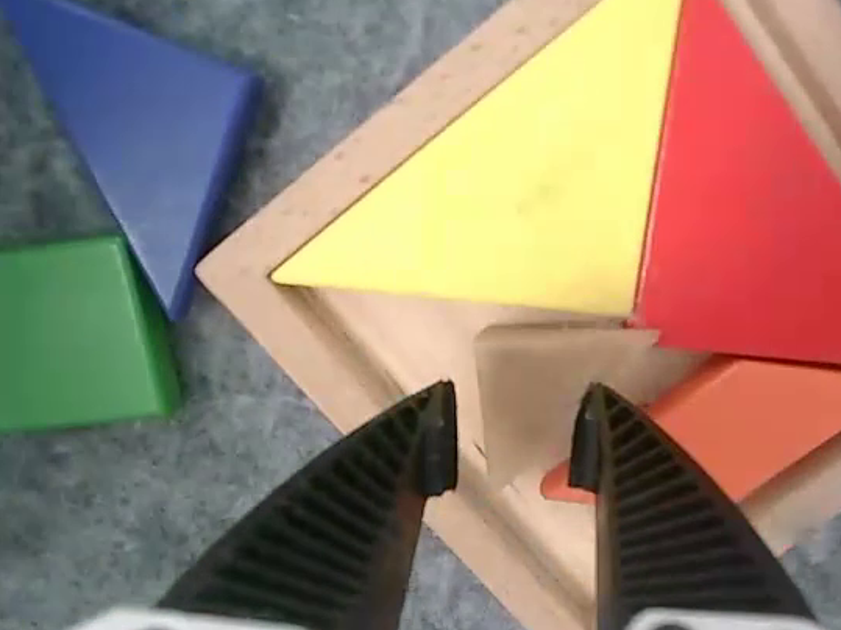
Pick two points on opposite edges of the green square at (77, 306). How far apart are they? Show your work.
Real size ≈ 3.6 cm
Endpoints: (70, 240), (90, 425)
Size in pixels = √((90 − 70)² + (425 − 240)²) = 186 px
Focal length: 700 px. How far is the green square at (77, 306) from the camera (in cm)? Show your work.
Distance = focal length × real size / size in pixels = 700 × 3.6 / 186 = 13.5 cm
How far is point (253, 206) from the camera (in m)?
0.14
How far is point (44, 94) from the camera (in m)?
0.13
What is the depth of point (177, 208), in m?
0.13
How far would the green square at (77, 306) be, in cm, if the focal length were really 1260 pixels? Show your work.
Distance = focal length × real size / size in pixels = 1260 × 3.6 / 186 = 24.4 cm
